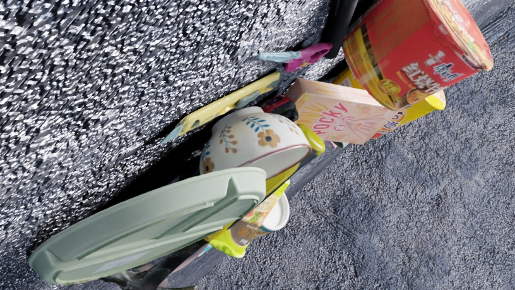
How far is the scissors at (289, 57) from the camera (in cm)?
53.3
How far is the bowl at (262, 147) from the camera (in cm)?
57.6
